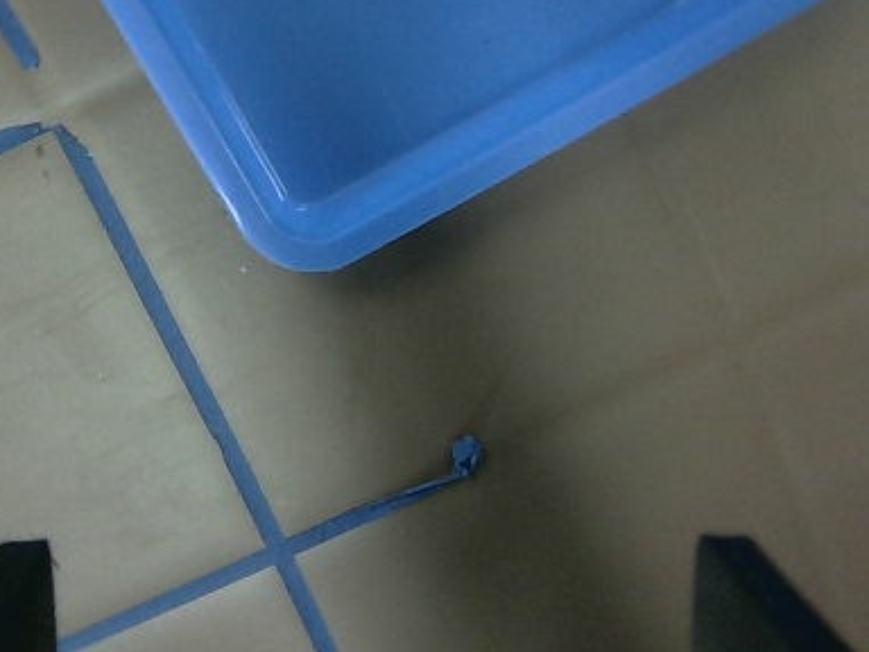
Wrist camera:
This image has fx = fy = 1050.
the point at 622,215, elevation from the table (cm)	0.0
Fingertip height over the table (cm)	33.9
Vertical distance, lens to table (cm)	48.8
